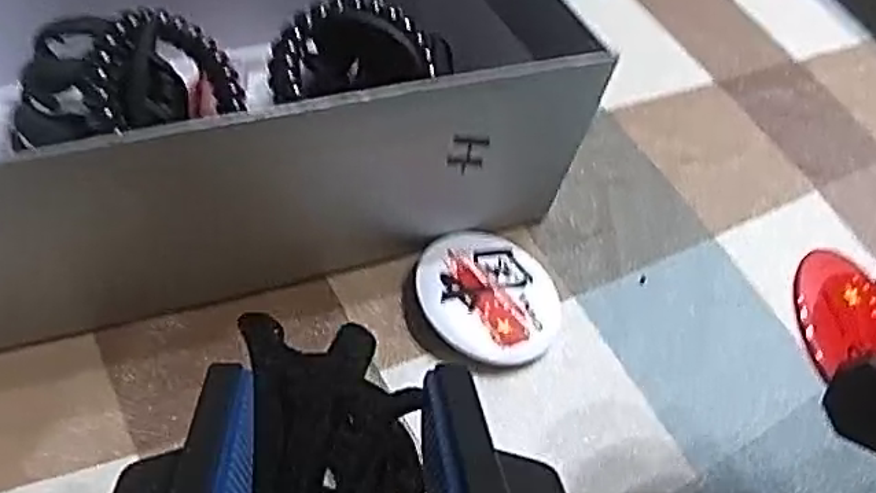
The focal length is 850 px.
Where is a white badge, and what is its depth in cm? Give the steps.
Position in the image: (490, 301)
Opposite edges: (421, 255), (550, 341)
Apparent size = √((550 - 421)² + (341 - 255)²) = 155 px
Physical size ≈ 4.2 cm
Distance = focal length · physical size / apparent size = 850 · 4.2 / 155 = 23.0 cm
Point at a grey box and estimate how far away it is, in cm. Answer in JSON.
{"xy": [95, 232], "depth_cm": 17.7}
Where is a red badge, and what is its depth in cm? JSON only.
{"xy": [842, 308], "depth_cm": 15.1}
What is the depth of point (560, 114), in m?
0.215
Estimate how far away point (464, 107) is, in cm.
19.6
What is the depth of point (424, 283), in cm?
22.0
